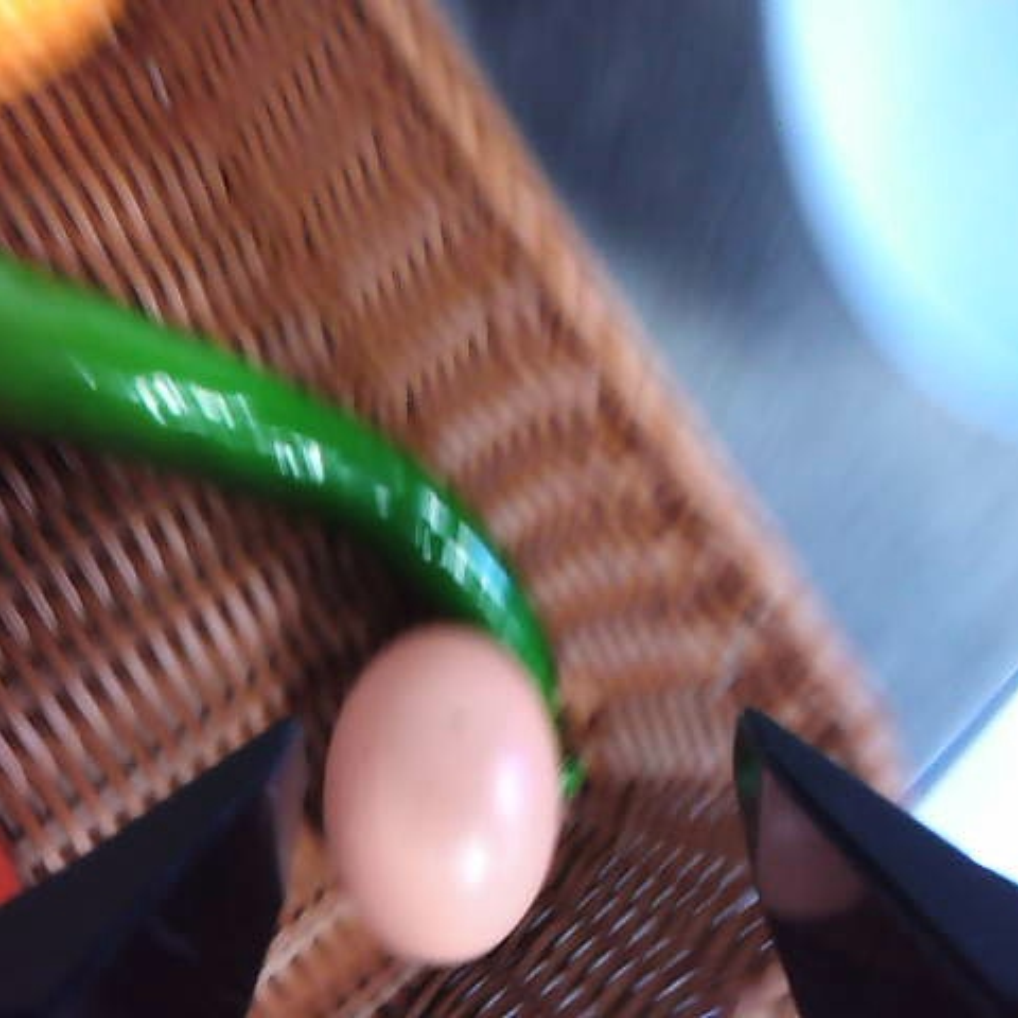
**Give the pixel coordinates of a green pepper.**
x=234, y=425

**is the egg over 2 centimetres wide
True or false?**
true

